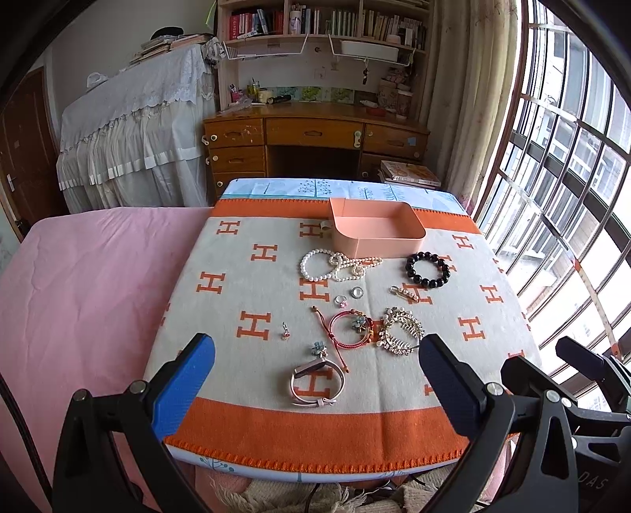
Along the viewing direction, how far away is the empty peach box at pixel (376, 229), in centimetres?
approx. 49.0 centimetres

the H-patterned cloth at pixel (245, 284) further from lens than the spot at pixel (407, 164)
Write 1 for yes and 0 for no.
0

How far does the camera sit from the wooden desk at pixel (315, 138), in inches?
approx. 43.0 inches

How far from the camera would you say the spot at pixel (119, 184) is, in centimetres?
approx. 110.9 centimetres

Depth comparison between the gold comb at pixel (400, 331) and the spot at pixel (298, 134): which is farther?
the spot at pixel (298, 134)

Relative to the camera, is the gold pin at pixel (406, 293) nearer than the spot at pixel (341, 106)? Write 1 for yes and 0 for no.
1

